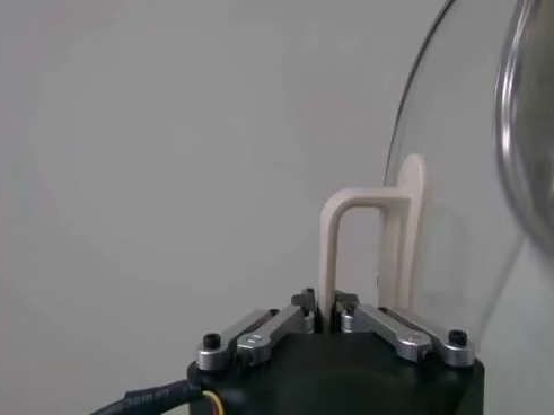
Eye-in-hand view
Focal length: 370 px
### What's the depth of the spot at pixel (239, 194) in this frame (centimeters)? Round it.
49 centimeters

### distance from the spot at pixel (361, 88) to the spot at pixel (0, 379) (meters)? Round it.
0.64 meters

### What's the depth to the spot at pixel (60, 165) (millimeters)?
503 millimeters

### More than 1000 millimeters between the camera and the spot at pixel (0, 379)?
No

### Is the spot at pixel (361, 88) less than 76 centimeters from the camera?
Yes

